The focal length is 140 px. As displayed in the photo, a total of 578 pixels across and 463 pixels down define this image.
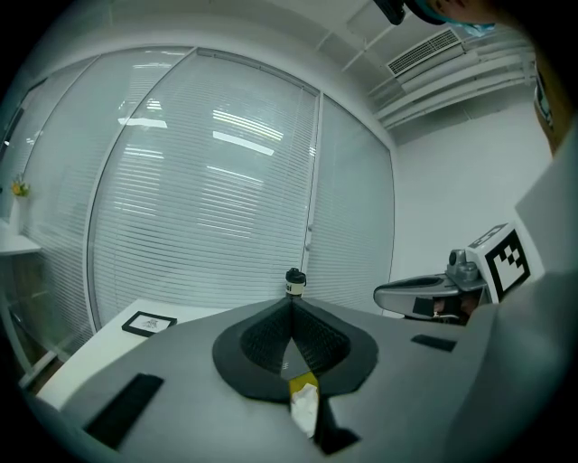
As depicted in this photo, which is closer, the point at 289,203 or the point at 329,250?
the point at 289,203

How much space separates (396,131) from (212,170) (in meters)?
2.554

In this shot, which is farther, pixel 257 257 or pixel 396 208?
pixel 396 208

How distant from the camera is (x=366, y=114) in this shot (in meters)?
1.190

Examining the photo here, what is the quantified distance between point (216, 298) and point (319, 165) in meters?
0.901

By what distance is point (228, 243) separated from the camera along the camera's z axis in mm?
554

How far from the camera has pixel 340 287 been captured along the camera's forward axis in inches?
32.99

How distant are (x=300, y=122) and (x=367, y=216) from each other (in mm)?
847

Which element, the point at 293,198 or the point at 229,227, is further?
the point at 293,198

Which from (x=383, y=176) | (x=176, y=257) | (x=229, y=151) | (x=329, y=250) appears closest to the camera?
(x=176, y=257)

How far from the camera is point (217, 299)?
51.3cm

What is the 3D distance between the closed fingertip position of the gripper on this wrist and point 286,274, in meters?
0.500

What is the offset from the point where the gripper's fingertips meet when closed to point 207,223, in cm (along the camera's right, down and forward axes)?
(-35.3, -8.3, 40.6)

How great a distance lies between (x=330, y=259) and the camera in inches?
31.60

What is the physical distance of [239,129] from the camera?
0.582 m

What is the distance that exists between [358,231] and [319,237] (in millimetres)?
381

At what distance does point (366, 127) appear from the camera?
114.4cm

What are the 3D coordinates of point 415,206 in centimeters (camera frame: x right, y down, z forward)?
(140.6, -27.1, 119.4)

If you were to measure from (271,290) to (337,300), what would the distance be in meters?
0.479

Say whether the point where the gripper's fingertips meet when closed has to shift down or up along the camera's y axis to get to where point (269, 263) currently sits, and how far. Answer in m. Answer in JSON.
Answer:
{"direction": "down", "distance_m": 0.103}

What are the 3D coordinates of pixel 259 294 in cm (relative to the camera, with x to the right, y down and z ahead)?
(-14.4, 30.0, 60.1)

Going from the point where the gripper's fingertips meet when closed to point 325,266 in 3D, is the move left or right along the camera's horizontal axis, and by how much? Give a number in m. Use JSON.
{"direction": "right", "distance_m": 0.203}

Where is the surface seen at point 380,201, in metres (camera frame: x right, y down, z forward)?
(0.843, -0.277, 1.121)

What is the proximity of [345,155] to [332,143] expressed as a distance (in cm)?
14.0

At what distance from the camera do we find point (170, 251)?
17.38 inches

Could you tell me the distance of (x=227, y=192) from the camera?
1.826ft

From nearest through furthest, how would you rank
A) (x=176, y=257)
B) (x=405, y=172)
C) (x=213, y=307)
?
(x=176, y=257)
(x=213, y=307)
(x=405, y=172)
